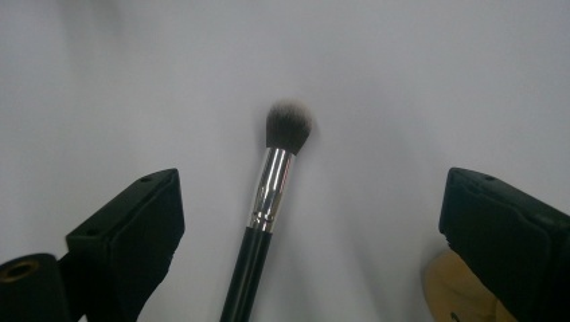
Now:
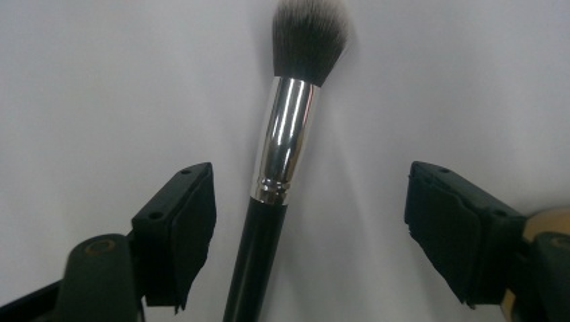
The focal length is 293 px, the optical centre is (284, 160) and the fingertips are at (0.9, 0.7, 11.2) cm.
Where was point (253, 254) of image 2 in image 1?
[246, 270]
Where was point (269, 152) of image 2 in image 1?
[260, 195]
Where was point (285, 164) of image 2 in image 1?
[271, 202]
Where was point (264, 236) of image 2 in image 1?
[254, 255]
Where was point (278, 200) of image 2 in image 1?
[266, 228]
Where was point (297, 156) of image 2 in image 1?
[280, 197]
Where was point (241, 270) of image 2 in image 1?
[235, 284]
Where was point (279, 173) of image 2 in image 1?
[267, 209]
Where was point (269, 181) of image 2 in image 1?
[260, 215]
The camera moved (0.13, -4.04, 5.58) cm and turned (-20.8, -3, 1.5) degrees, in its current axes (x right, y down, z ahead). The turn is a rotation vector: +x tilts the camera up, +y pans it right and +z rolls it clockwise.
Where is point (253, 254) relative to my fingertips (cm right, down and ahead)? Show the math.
Match in image 1: (246, 270)
Lens distortion: small
Without the rotation = (246, 270) rotated by (20.8, 3, -1.5) degrees = (265, 159)
Parallax in y = 159 − 254 = -95 px
Pixels from centre = 159 − 160 = -1 px
Depth = (focal length × move down − pixels from centre × move ahead) ÷ parallax = (293 × (-4.04) − (-1) × 5.58) ÷ (-95) = (-1183.72 − (-5.58)) ÷ (-95) = -1178.14 ÷ (-95) = 12.4 cm
Right of the camera = (x − centre x) × depth ÷ focal length = (253 − 284) × 12.4 ÷ 293 = -1.3 cm
Down from the camera = (y − centre y) × depth ÷ focal length = (254 − 160) × 12.4 ÷ 293 = 4.0 cm
From the fingertips = (right, down, depth) − fingertips = (-1.3, 4.0, 12.4) − (0.9, 0.7, 11.2) = (-2.2, 3.3, 1.2) cm
Is that point where the fingertips would close? no
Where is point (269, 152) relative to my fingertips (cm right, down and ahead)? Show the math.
Match in image 1: (260, 195)
Lens distortion: small
Without the rotation = (260, 195) rotated by (20.8, 3, -1.5) degrees = (275, 87)
Parallax in y = 87 − 152 = -65 px
Pixels from centre = 87 − 160 = -73 px
Depth = (focal length × move down − pixels from centre × move ahead) ÷ parallax = (293 × (-4.04) − (-73) × 5.58) ÷ (-65) = (-1183.72 − (-407.34)) ÷ (-65) = -776.38 ÷ (-65) = 11.9 cm
Right of the camera = (x − centre x) × depth ÷ focal length = (269 − 284) × 11.9 ÷ 293 = -0.6 cm
Down from the camera = (y − centre y) × depth ÷ focal length = (152 − 160) × 11.9 ÷ 293 = -0.3 cm
From the fingertips = (right, down, depth) − fingertips = (-0.6, -0.3, 11.9) − (0.9, 0.7, 11.2) = (-1.5, -1.0, 0.7) cm
Is that point where the fingertips would close? maybe
